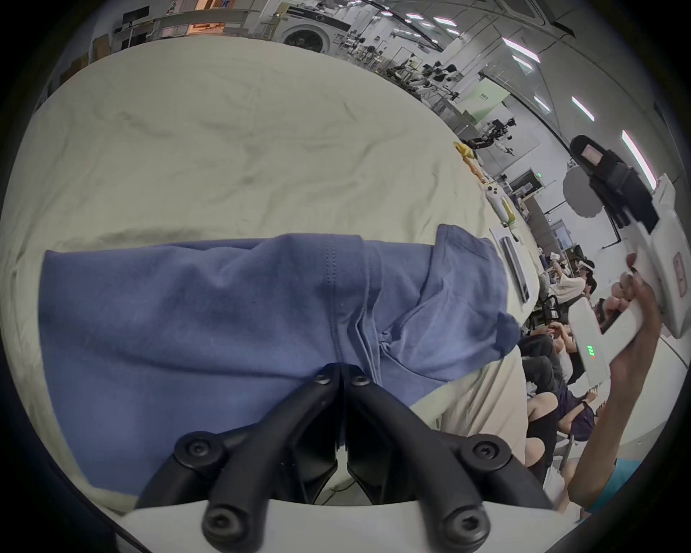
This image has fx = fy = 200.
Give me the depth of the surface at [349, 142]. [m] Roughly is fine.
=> That's 0.21 m.
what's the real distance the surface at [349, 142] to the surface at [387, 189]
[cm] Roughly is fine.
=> They're about 8 cm apart.
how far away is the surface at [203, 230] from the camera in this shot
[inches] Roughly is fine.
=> Roughly 4 in from the viewpoint.
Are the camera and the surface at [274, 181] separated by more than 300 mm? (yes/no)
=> no
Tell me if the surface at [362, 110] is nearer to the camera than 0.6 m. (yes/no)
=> yes
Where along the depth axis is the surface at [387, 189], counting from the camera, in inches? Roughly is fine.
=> Depth: 8 in.
